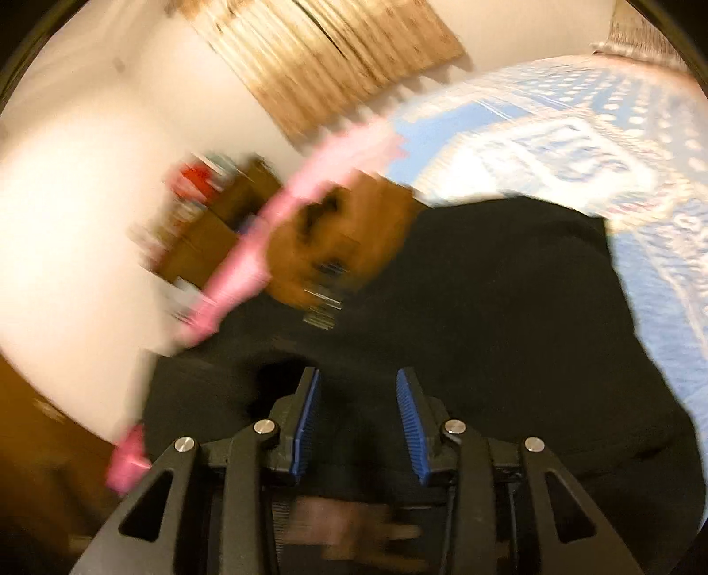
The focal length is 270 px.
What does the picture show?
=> A tilted, blurry view of a room where a gripper with two fingers is in front of black fabric on a bed with patterned covers.
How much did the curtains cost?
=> Can't tell from a photo.
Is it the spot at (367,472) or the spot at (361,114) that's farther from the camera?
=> the spot at (361,114)
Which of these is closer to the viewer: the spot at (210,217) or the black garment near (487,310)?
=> the black garment near (487,310)
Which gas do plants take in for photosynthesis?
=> Carbon dioxide
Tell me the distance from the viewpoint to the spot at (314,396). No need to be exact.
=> 100mm
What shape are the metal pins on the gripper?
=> Round
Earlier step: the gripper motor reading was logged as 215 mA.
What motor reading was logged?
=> The logged motor reading was 215 mA.
